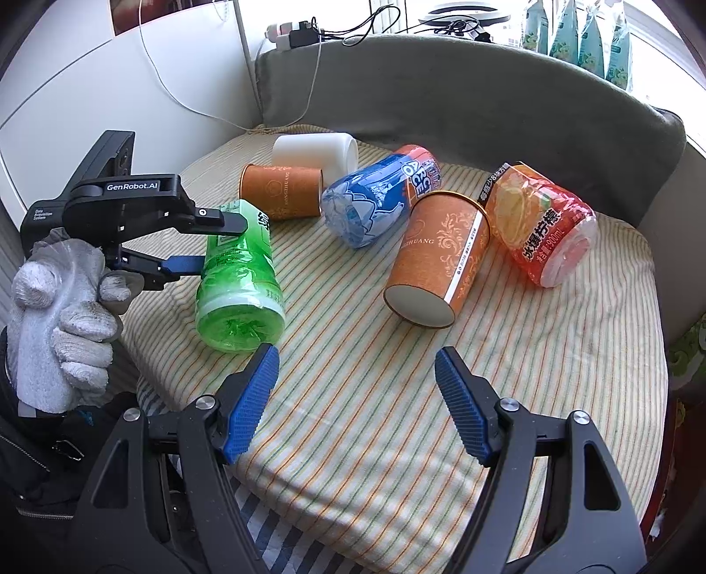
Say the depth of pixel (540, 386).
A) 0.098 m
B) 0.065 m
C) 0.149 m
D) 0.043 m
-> C
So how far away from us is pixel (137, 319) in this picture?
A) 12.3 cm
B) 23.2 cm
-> B
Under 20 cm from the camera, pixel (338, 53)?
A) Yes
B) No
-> B
